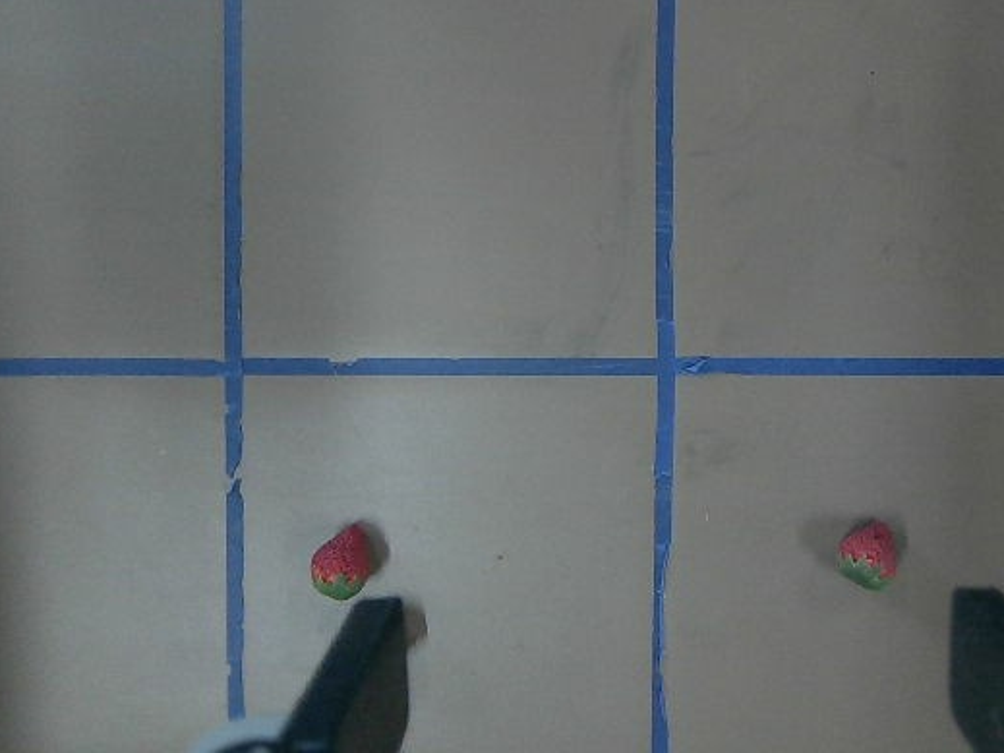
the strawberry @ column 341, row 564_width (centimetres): 3.6
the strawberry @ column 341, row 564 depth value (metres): 0.481
